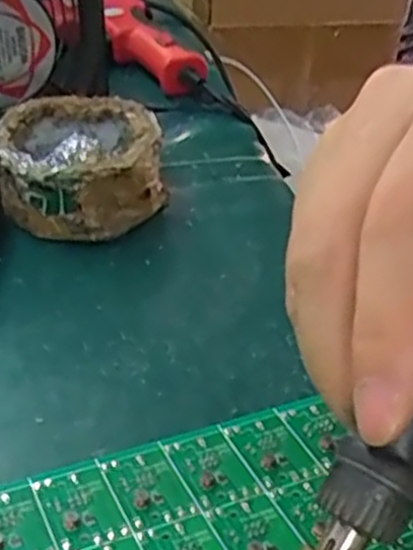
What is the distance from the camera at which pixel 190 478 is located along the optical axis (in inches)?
8.78

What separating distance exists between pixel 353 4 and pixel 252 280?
77.0 centimetres

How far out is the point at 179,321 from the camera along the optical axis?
1.064 ft

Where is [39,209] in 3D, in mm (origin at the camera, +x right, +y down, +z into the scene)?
(-81, -31, 368)

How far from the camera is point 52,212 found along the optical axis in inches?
14.42

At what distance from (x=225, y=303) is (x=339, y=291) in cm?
18.3

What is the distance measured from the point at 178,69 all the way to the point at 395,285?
1.303ft

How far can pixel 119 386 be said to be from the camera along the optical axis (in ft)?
0.956

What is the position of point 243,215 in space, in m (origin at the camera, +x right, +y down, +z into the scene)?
(0.019, -0.030, 0.400)

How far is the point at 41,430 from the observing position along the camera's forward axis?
0.887ft

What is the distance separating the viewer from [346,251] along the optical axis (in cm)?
15.6

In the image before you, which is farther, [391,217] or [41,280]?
[41,280]

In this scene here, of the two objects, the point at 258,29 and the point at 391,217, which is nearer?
the point at 391,217

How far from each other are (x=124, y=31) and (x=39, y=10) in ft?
0.460

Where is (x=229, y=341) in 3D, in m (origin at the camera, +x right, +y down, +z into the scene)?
(0.010, 0.029, 0.316)

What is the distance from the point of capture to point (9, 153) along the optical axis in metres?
0.367

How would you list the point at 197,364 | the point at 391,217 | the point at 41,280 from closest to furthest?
the point at 391,217, the point at 197,364, the point at 41,280

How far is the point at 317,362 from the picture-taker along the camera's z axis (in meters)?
0.159

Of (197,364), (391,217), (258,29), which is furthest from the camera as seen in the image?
(258,29)

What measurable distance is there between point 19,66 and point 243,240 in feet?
0.520

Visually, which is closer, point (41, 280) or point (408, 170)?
point (408, 170)

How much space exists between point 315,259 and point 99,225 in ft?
0.723

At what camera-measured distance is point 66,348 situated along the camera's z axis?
1.011 feet
